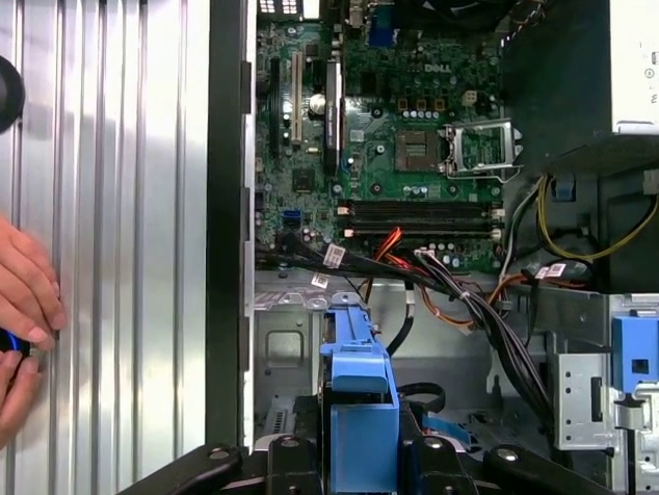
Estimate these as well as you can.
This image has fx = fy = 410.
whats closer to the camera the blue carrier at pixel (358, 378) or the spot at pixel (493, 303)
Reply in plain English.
Looking at the blue carrier at pixel (358, 378) and the spot at pixel (493, 303), what sits nearer the lens is the blue carrier at pixel (358, 378).
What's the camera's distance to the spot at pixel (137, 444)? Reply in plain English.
In this image, the depth of the spot at pixel (137, 444) is roughly 39.7 cm.
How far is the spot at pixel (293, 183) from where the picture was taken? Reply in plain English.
The z-distance from the camera to the spot at pixel (293, 183) is 39.5 cm.
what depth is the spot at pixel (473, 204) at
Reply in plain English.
From where the picture was taken, the spot at pixel (473, 204) is about 40.0 cm away.
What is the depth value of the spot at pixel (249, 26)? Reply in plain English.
Relative to the camera, the spot at pixel (249, 26) sits at a depth of 24.7 cm.
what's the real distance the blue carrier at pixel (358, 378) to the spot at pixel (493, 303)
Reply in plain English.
Measured in 3D, the distance from the blue carrier at pixel (358, 378) to the spot at pixel (493, 303) is 29.8 cm.
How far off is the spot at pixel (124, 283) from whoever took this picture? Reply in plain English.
The z-distance from the camera to the spot at pixel (124, 283) is 40.1 cm.
